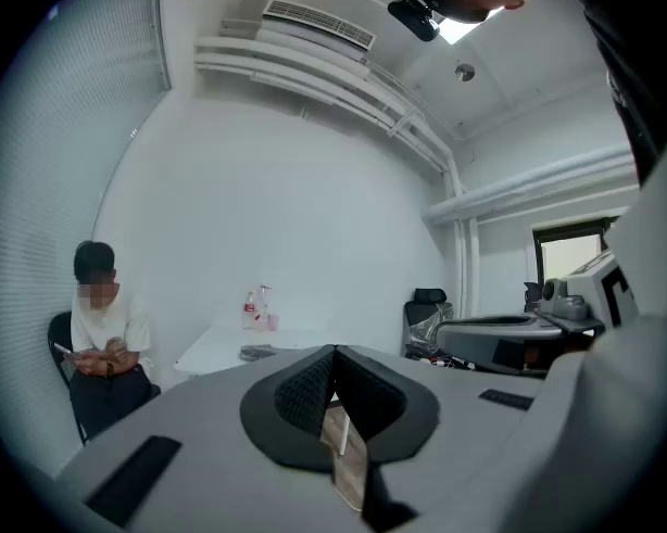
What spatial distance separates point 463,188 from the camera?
4.963 feet

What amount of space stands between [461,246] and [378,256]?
1.176 m

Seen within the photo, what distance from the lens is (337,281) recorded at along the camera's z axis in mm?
1307

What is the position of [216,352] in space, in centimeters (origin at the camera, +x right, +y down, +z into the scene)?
(-49.7, 36.6, 56.4)

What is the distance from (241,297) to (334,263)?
725mm

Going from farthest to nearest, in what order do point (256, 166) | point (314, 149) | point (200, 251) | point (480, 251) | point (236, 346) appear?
point (480, 251) → point (314, 149) → point (256, 166) → point (200, 251) → point (236, 346)

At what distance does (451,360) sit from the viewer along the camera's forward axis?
1.221 m

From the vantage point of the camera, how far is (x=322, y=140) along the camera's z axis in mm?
1346

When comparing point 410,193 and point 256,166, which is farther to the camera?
point 410,193

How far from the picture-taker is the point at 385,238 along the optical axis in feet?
5.220

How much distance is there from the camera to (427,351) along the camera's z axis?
1347mm

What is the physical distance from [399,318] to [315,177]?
159.1 cm

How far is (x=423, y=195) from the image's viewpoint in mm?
2030

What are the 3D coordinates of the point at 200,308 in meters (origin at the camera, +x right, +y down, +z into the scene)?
(-0.838, 0.268, 0.850)

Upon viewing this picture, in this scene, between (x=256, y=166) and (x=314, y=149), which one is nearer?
(x=256, y=166)

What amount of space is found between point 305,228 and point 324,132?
1.061 meters

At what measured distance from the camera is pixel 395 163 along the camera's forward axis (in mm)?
1822
